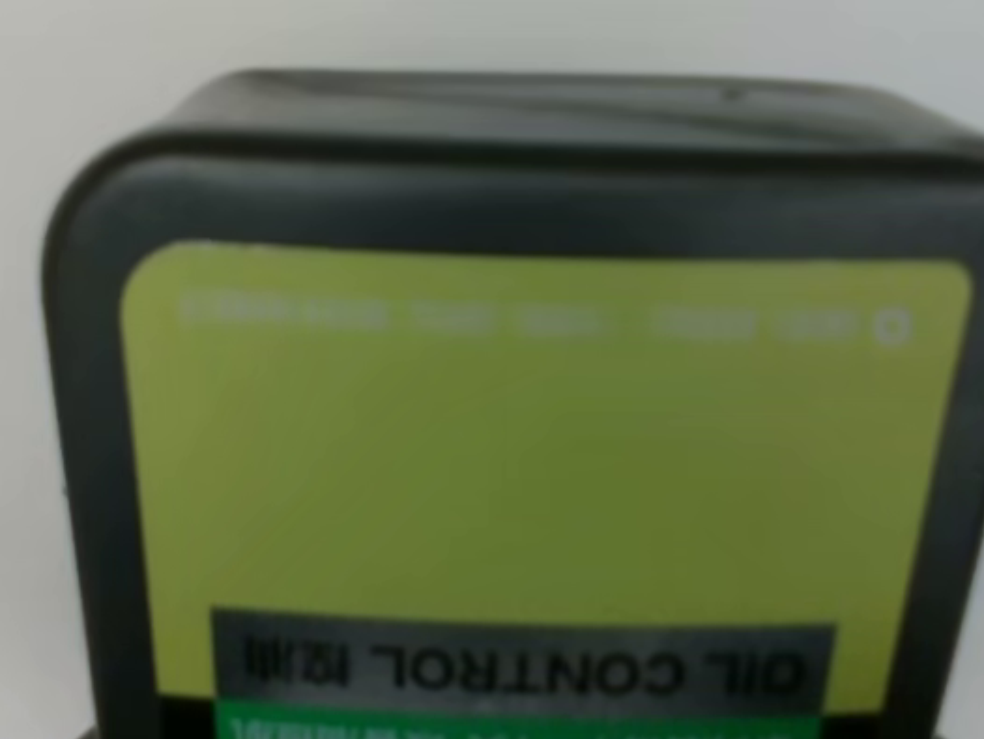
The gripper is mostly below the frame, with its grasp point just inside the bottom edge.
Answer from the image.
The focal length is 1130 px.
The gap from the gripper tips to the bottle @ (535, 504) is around 2.0 in.
